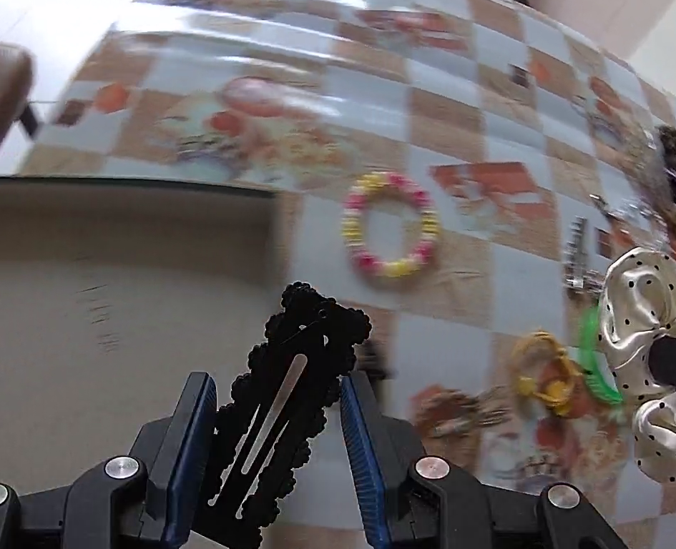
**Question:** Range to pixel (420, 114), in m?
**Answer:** Pixel (420, 114) sits about 0.326 m away.

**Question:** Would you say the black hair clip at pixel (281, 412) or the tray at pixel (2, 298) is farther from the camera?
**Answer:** I think the tray.

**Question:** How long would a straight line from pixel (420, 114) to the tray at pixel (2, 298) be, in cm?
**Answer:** About 31.9 cm, straight-line.

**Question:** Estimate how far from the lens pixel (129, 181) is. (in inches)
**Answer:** Somewhere near 8.5 in.

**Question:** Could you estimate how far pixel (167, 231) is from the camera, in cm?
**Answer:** 23.7 cm, roughly.

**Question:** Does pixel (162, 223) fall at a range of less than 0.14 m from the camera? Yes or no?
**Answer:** no

